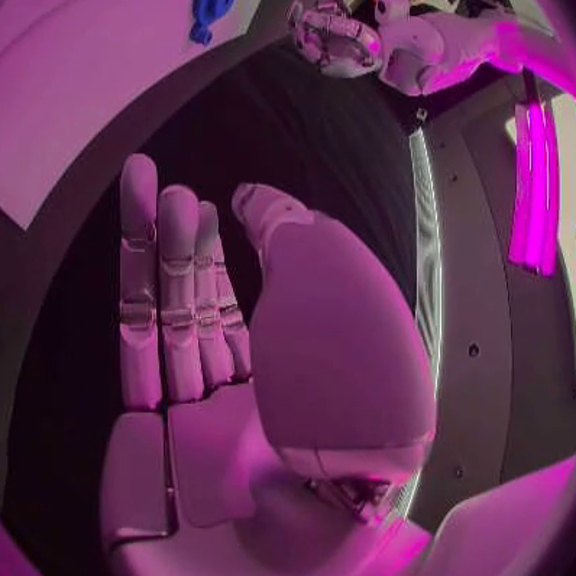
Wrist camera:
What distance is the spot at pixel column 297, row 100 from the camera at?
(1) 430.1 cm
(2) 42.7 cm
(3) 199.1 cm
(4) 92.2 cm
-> 4
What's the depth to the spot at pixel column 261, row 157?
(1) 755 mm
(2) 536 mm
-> 1
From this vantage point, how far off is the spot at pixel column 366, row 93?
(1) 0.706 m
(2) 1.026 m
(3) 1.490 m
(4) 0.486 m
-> 3
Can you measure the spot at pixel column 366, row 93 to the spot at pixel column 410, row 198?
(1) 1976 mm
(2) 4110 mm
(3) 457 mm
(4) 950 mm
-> 4
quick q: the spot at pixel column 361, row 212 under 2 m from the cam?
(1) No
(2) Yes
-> 2
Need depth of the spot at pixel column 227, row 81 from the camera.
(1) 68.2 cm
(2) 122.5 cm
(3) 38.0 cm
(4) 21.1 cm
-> 1
